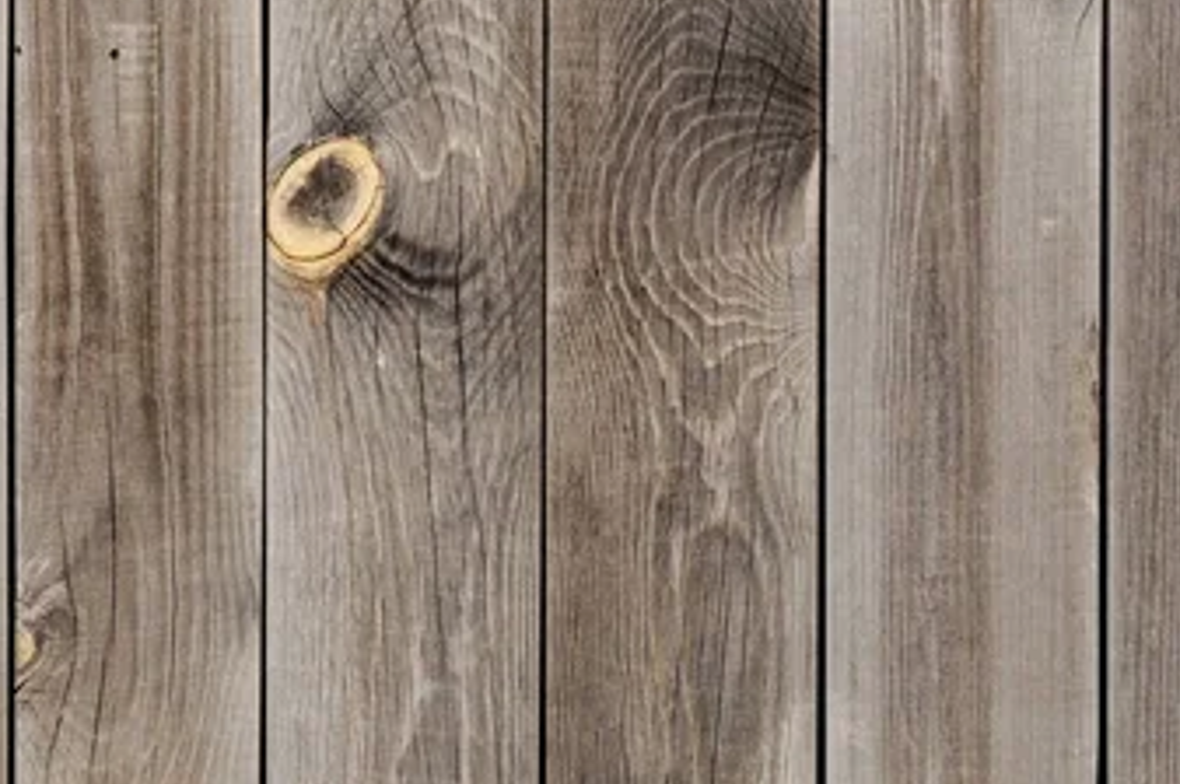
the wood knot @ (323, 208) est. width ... 41 mm
